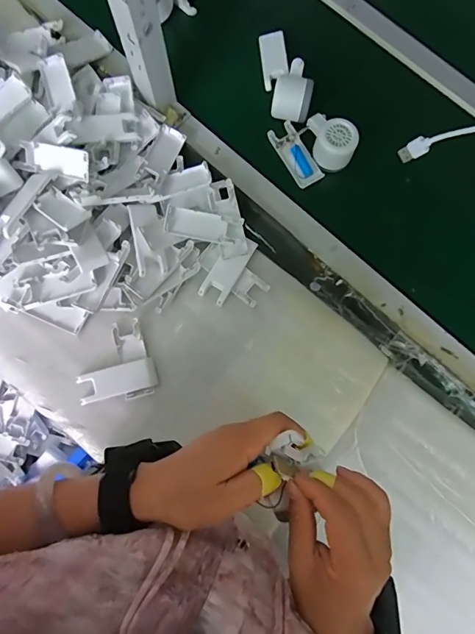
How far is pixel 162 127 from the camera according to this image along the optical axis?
60.8cm

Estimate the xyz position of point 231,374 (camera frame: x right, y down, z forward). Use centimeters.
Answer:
(-0.8, 7.8, 56.2)

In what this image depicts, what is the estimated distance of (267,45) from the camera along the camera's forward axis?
655mm

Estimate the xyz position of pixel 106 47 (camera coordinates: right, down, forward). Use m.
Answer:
(-0.211, -0.433, 0.664)

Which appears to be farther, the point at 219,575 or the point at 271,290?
the point at 271,290

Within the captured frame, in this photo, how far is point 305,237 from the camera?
60.5 cm

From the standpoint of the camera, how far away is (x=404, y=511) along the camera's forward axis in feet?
1.75

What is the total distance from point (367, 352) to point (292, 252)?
0.18 meters

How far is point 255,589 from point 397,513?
0.31 meters

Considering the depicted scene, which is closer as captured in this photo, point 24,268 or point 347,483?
point 347,483

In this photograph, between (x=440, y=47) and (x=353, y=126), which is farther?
(x=440, y=47)

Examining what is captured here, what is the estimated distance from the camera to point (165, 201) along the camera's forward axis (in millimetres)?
591

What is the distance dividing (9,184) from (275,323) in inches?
15.66

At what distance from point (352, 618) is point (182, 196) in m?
0.51

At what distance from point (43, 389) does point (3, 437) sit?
0.19 m

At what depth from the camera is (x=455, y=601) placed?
1.694 ft

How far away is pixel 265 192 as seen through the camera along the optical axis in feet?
2.00

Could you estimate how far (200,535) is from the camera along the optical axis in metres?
0.32

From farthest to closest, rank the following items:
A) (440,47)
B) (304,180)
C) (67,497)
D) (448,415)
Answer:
(440,47) > (304,180) > (448,415) > (67,497)

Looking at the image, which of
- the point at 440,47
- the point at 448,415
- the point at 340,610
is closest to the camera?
the point at 340,610

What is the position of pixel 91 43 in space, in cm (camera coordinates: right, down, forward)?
(-23.2, -43.4, 65.7)

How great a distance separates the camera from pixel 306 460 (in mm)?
330

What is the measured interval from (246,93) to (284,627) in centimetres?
67.2
